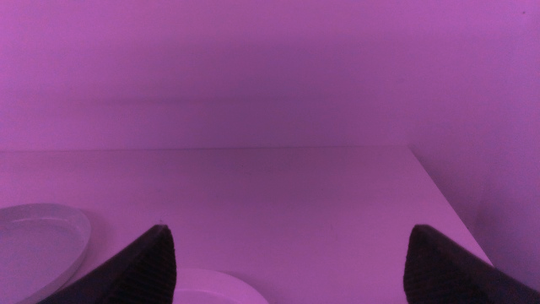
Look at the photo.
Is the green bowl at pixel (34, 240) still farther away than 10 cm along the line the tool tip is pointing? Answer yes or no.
Yes
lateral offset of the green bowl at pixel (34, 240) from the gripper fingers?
Left 27.2 cm
